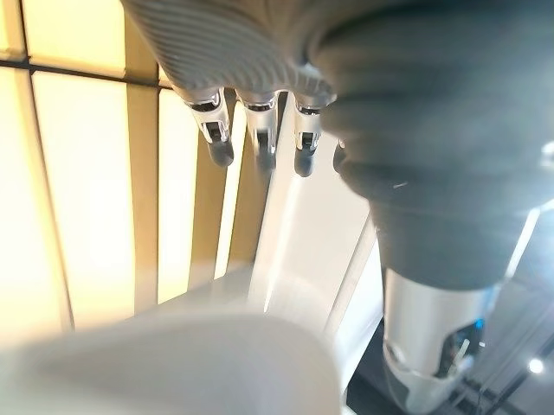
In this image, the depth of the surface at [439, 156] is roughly 0.057 m.
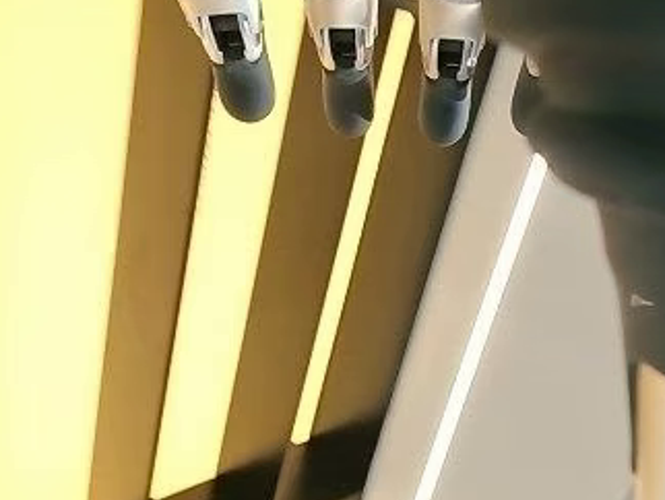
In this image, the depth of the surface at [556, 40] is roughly 0.064 m.
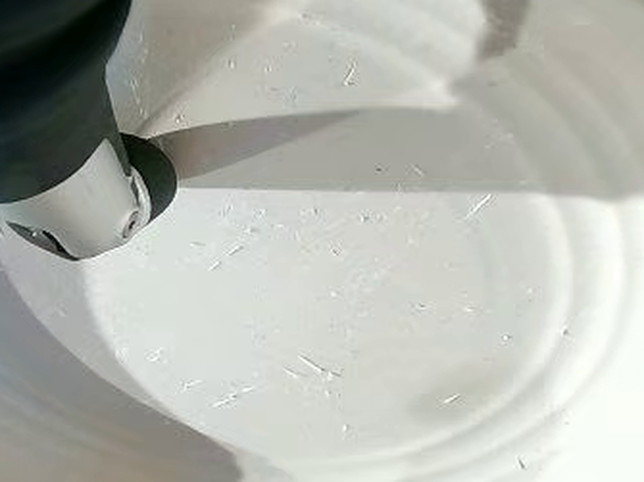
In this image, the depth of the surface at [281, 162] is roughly 0.123 m.
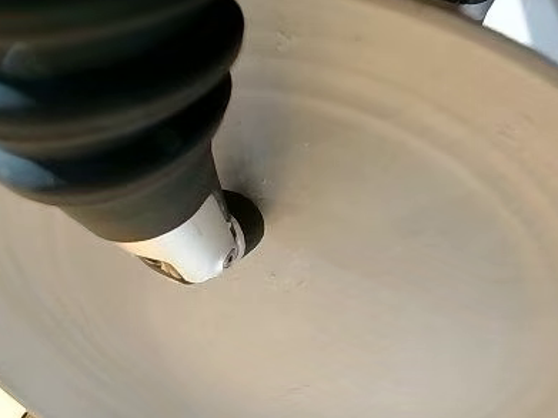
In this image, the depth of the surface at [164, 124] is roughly 0.070 m.
